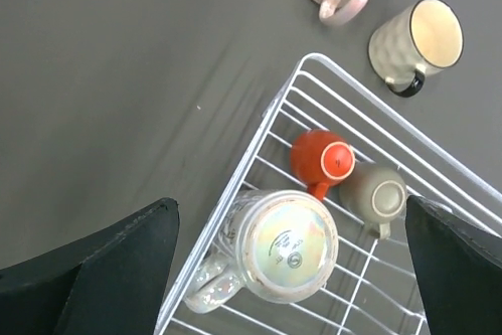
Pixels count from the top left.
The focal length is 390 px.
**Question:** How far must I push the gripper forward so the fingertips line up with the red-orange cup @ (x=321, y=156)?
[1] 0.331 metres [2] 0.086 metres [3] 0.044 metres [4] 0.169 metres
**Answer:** 4

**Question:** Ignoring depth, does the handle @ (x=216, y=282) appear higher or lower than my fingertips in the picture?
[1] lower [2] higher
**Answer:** 1

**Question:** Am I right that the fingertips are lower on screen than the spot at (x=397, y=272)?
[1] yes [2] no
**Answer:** 2

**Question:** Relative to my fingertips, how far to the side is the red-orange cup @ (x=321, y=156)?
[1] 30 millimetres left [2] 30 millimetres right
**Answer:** 2

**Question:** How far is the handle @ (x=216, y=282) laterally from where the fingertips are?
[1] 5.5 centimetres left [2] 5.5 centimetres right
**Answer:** 1

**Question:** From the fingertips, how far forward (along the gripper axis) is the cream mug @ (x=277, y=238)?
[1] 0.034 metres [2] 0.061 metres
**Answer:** 2

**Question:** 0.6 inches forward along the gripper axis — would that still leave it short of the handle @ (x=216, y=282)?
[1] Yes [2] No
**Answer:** 1

